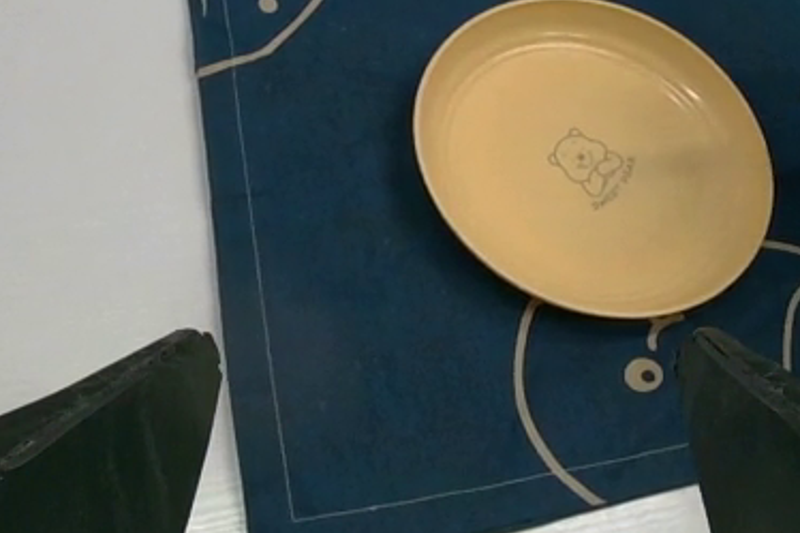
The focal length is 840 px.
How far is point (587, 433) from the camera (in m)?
0.40
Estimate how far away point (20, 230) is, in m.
0.38
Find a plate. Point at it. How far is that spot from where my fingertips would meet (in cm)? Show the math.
Where the fingertips would meet: pixel (448, 339), depth ~ 14.9 cm
Plate: pixel (595, 159), depth ~ 46.5 cm
Ahead = object depth - fingertip depth = 46.5 - 14.9 = 31.6 cm
Right of the fingertips ~ 6.9 cm
Down from the fingertips ~ -6.5 cm
Total distance = sqrt(ahead**2 + right**2 + down**2) = sqrt(31.6**2 + 6.9**2 + (-6.5)**2) = 33.0 cm
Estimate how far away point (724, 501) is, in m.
0.13
